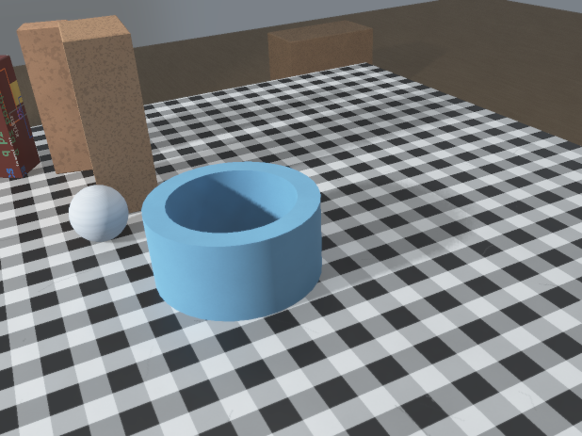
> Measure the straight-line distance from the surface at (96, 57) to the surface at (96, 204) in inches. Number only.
3.7
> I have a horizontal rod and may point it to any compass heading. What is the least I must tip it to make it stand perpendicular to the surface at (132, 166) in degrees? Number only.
0
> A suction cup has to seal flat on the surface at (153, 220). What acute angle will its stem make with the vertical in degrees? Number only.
0
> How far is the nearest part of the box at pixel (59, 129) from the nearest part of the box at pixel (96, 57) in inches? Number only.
0.9
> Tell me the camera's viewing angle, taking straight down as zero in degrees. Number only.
60
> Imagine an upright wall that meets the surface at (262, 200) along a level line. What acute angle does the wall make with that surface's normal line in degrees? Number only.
90
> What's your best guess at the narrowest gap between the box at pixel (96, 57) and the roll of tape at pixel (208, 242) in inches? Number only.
2.1
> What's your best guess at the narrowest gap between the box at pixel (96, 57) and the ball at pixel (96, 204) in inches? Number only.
0.3
